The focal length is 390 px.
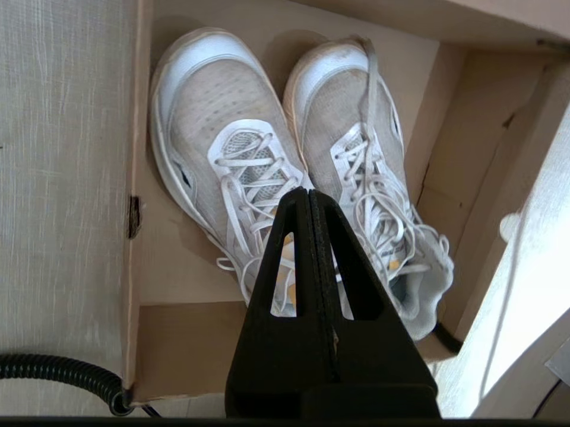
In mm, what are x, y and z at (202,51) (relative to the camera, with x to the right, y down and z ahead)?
(-49, -95, 225)

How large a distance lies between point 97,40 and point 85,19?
0.01m

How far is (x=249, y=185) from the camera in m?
0.24

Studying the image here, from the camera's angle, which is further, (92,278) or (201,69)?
(92,278)

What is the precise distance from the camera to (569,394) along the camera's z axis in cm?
74.2

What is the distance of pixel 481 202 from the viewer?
13.06 inches

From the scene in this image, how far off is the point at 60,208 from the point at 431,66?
13.47 inches

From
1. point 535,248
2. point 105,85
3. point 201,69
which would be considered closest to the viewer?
point 201,69

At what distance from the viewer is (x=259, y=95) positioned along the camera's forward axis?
0.778 feet

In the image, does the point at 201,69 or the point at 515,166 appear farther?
the point at 515,166

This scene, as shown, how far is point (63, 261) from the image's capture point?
33.9 cm

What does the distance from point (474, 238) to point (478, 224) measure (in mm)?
13

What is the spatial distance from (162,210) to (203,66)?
0.13 metres

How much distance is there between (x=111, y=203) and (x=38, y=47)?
13.1cm

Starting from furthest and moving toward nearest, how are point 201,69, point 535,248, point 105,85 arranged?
point 535,248 > point 105,85 > point 201,69

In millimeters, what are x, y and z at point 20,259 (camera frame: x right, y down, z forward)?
(-229, 40, 326)

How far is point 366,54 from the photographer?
0.875ft

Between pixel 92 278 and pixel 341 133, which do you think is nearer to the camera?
pixel 341 133

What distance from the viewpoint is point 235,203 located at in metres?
0.24

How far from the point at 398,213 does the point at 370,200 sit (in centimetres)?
2.2

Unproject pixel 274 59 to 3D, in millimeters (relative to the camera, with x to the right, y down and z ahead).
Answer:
(-8, -117, 291)

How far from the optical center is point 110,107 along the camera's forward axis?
308mm

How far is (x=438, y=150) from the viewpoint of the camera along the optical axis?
0.37 m
